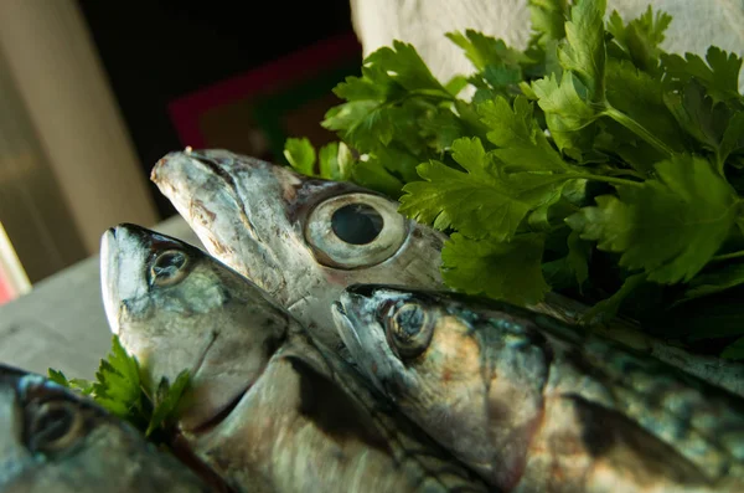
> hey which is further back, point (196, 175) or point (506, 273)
point (196, 175)
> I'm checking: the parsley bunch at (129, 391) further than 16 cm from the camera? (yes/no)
yes
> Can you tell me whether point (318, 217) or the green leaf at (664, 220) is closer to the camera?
the green leaf at (664, 220)
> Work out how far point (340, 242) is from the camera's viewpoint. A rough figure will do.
35 cm
